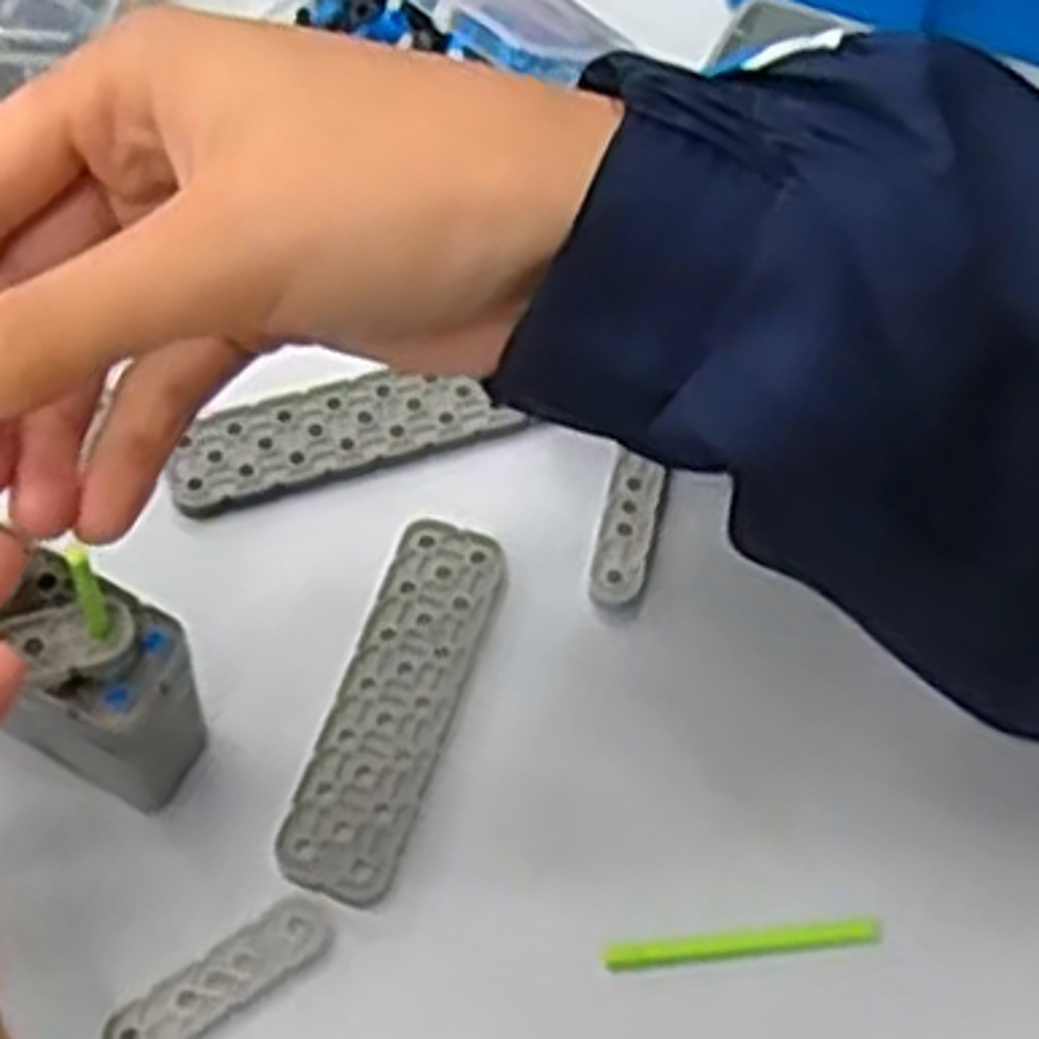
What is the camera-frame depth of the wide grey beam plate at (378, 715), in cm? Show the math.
Opposite edges: (465, 528), (322, 896)
Real size parallel to the image plane ≈ 8.7 cm
Apparent size = √((465 − 322)² + (896 − 528)²) = 395 px
Focal length ≈ 1680 px
Distance from the camera = focal length × real size / apparent size = 1680 × 8.7 / 395 = 37.0 cm
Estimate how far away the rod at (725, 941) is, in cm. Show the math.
Opposite edges: (602, 959), (881, 929)
Real size parallel to the image plane ≈ 5.6 cm
Apparent size = √((881 − 602)² + (959 − 929)²) = 281 px
Distance from the camera = focal length × real size / apparent size = 1680 × 5.6 / 281 = 33.5 cm
